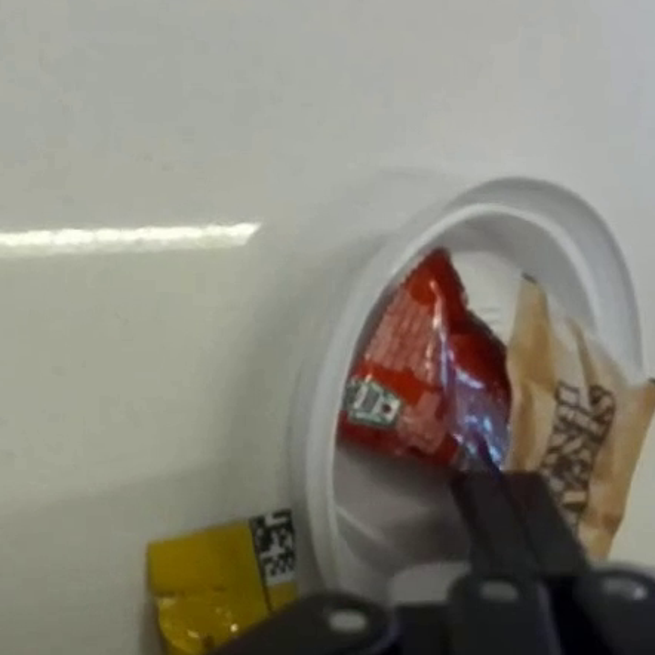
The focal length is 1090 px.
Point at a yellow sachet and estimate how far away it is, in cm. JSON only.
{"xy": [209, 593], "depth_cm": 16.5}
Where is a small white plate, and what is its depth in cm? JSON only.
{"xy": [397, 511], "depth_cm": 18.6}
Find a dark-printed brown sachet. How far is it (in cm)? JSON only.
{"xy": [572, 400], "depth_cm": 19.6}
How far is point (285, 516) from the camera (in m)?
0.18
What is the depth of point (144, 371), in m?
0.16
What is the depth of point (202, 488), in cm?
16.7
